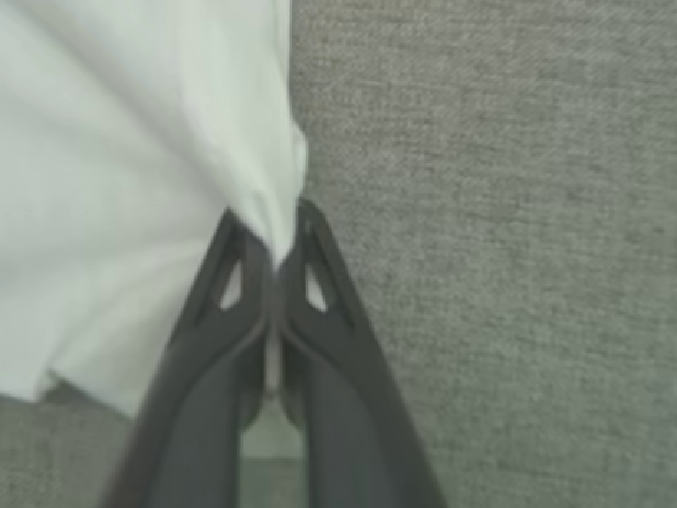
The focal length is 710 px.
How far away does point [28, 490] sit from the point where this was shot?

That's 12.4 centimeters.

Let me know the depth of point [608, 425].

11.8 centimeters from the camera.

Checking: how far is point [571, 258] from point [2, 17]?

It comes to 11.0 centimeters.

